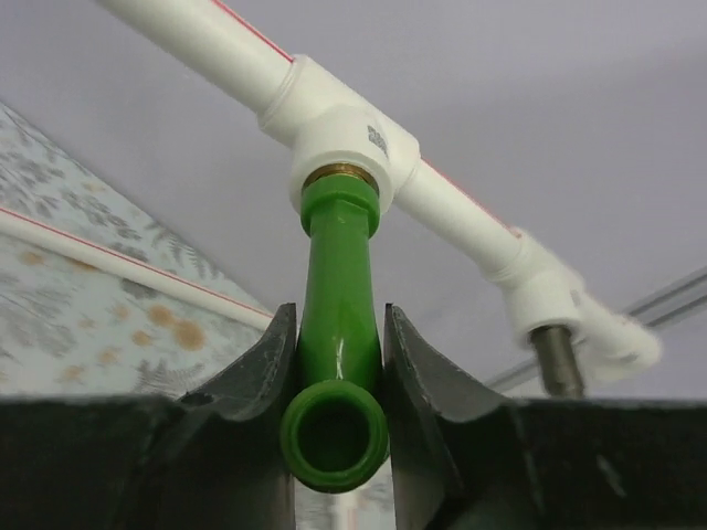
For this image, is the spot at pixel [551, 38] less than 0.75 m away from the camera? Yes
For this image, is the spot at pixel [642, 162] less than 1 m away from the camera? Yes
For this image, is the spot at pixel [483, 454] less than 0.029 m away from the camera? No
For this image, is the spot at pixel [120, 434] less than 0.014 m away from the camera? No
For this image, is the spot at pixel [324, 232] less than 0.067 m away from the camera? No
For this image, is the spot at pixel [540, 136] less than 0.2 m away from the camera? No
